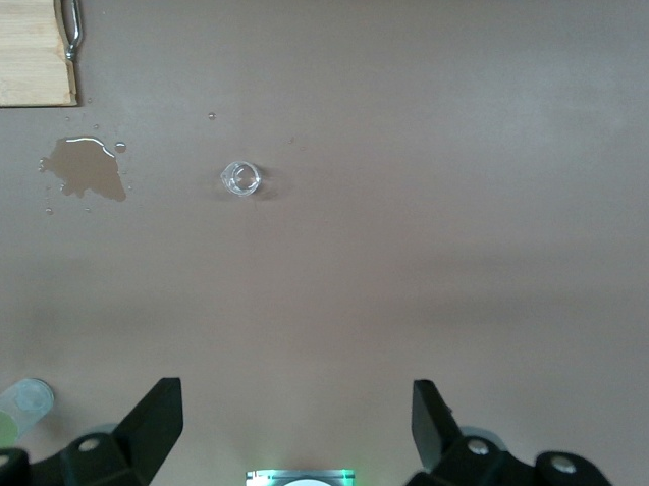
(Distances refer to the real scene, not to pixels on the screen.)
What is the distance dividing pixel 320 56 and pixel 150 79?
0.818 feet

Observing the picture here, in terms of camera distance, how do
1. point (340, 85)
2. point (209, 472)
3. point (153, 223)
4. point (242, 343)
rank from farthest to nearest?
point (209, 472) → point (242, 343) → point (153, 223) → point (340, 85)

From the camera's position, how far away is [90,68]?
0.57 m

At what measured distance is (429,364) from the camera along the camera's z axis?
0.67 m

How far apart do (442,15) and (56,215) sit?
651mm

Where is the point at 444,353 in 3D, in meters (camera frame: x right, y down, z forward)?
(0.203, 0.186, 0.662)

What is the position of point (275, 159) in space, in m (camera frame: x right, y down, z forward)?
(-0.074, -0.126, 0.595)

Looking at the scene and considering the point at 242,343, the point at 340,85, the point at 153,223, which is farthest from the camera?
the point at 242,343

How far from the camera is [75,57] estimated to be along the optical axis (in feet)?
1.85

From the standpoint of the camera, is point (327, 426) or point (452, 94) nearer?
point (452, 94)

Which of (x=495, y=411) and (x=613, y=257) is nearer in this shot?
(x=613, y=257)

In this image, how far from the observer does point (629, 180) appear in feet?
1.99

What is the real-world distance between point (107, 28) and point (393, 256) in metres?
0.53

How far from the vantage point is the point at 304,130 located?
0.59m

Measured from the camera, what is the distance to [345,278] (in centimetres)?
63.4

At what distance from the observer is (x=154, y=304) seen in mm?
641

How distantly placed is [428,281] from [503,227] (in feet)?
0.48

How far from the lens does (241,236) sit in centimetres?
61.9

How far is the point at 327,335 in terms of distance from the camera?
65.4cm

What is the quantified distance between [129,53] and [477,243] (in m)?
0.59

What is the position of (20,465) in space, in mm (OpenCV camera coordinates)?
(-77, 56, 99)

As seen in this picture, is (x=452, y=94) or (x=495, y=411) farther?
(x=495, y=411)

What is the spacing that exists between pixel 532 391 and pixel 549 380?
35mm
